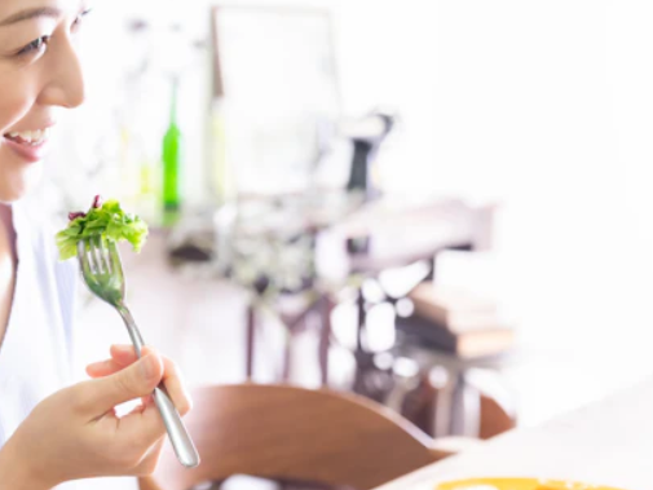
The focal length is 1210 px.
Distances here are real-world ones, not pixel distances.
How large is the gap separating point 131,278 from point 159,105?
51 cm

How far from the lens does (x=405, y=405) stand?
379cm

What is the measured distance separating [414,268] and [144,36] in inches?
75.3

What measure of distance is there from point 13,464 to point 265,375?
9.84 feet

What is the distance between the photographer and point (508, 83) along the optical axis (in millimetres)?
5277

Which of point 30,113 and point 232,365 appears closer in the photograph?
point 30,113

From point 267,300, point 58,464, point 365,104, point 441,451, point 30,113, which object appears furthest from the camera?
point 365,104

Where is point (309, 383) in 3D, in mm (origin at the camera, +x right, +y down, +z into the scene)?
(-57, 472, 4136)

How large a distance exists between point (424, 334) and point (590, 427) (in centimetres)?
180

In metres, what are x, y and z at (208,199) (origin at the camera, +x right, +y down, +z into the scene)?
(-0.35, -0.13, 3.60)

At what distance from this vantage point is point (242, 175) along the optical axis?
3.66m

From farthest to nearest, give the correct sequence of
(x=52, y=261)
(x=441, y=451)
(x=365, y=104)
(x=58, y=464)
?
(x=365, y=104), (x=441, y=451), (x=52, y=261), (x=58, y=464)

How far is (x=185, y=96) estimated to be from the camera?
358 centimetres

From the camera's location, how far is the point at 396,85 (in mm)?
4920

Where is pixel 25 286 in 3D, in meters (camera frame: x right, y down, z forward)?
(-0.36, 0.05, 1.44)

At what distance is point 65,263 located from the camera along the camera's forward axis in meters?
1.54

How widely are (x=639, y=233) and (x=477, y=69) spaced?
3.17ft

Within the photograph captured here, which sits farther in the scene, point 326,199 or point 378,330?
point 378,330

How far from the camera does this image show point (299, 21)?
402 cm

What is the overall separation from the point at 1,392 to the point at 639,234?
426 centimetres

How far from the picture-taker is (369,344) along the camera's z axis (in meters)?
4.72

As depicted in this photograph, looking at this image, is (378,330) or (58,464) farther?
(378,330)

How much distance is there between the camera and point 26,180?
47.7 inches
